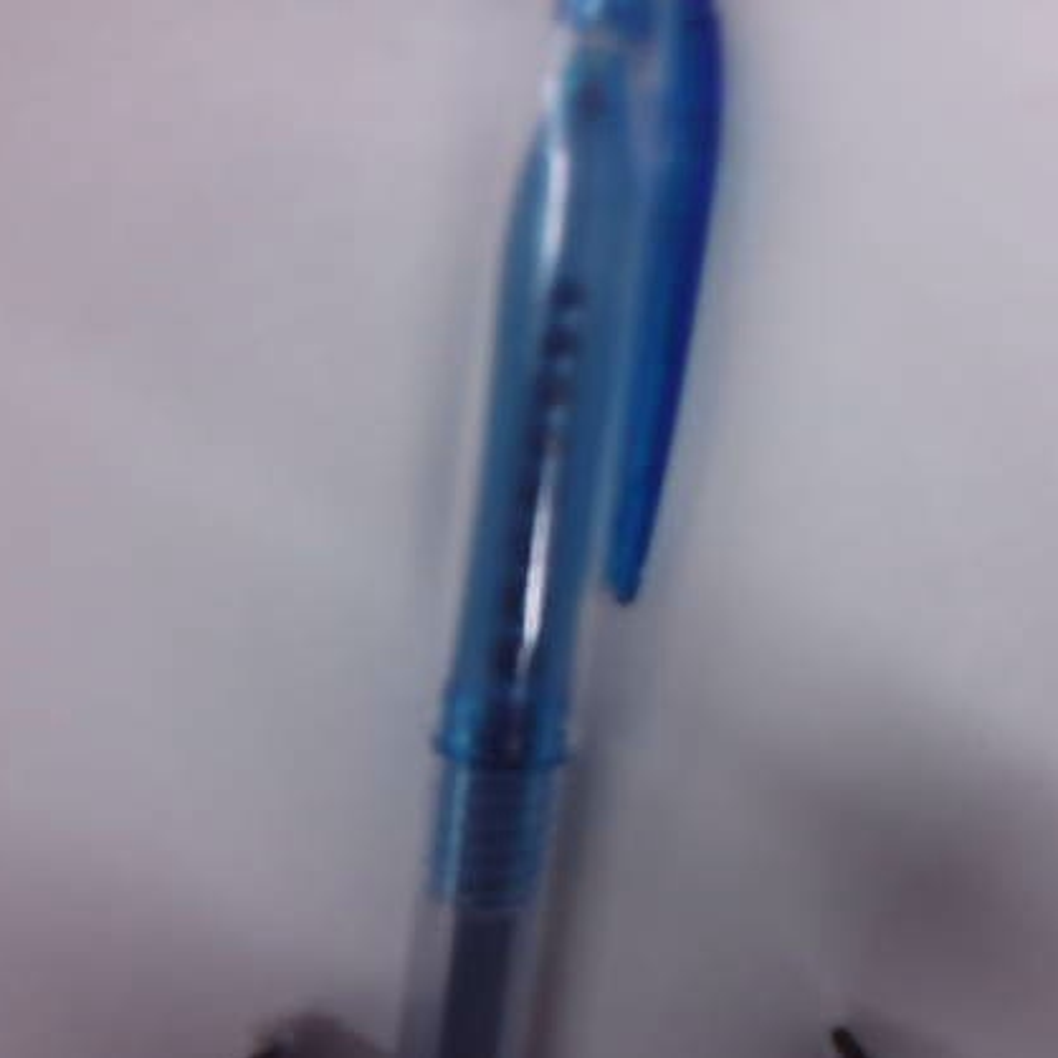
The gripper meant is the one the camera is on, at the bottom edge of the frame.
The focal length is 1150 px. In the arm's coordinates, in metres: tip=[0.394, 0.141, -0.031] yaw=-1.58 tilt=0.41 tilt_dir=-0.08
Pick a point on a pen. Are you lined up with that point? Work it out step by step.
Pen: at (611, 208)
Spot straight below the gripper: (575, 978)
Error right in the image ≈ 0.003 m
Error up in the image ≈ 0.067 m
Image right, in the arm's axes = (cos(yaw), sin(yaw)) = (cos(-1.58), sin(-1.58)) = (-0.009, -1.000)
Image up, in the arm's axes = (-sin(yaw), cos(yaw)) = (1.000, -0.009)
Move = error right * image right + error up * image up = 0.003 * (-0.009, -1.000) + 0.067 * (1.000, -0.009) = (0.067, -0.004) m
Target = tip + move = (0.394, 0.141) + (0.067, -0.004) = (0.461, 0.137) m
Distance to move = sqrt(0.067^2 + (-0.004)^2) = 0.067 m
Lined up (within 0.02 m)? 0.067 >= 0.02, so no
